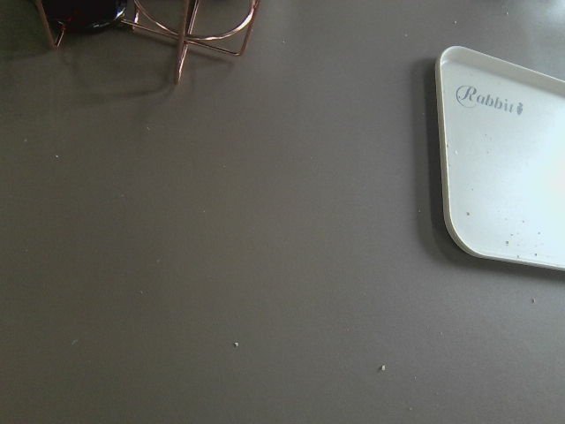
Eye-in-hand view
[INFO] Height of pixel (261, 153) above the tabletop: 0 inches
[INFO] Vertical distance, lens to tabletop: 11 inches
